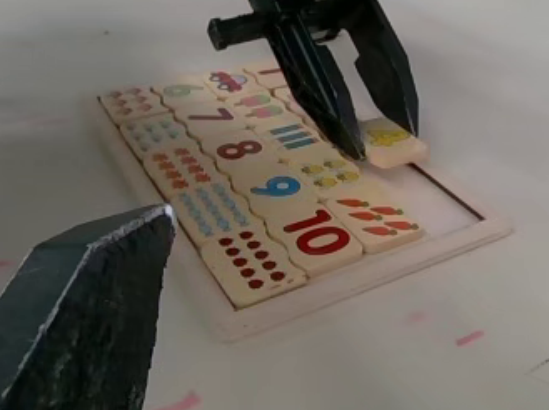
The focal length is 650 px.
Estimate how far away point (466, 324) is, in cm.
22.4
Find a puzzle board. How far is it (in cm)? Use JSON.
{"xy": [294, 229], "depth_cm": 25.7}
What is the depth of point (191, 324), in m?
0.22
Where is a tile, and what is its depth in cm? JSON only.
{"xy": [249, 264], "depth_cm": 23.9}
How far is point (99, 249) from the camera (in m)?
0.08
